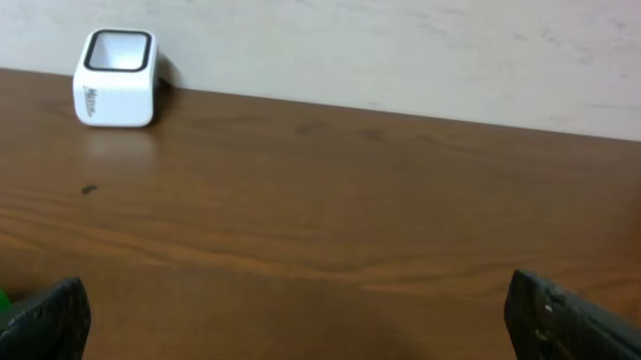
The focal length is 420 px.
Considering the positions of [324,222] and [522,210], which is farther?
[522,210]

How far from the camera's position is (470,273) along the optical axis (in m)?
0.357

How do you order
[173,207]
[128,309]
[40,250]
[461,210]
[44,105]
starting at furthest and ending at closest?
[44,105]
[461,210]
[173,207]
[40,250]
[128,309]

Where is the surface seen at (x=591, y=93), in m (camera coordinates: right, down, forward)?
(0.366, -0.118, 0.580)

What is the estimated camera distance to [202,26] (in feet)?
1.743

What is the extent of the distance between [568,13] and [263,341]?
20.68 inches

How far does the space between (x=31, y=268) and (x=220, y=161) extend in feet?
0.664

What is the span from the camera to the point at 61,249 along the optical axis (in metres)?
0.310

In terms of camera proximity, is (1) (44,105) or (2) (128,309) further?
(1) (44,105)

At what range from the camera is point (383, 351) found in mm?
283

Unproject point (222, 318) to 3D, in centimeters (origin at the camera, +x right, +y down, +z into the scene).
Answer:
(-6.8, 9.5, 28.4)

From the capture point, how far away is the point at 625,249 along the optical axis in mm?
415

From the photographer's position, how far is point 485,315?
322 mm

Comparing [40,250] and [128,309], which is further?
[40,250]

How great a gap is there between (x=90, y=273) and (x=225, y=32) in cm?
36.1

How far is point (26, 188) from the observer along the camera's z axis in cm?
36.1

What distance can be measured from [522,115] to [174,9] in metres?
0.500

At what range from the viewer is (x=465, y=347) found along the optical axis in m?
0.296

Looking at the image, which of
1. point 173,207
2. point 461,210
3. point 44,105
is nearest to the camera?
point 173,207

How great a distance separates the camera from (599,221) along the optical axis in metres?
0.448

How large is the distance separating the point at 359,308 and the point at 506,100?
1.355 feet

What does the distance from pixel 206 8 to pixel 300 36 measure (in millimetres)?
128

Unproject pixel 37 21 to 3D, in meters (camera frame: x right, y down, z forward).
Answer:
(-0.388, -0.218, 0.525)
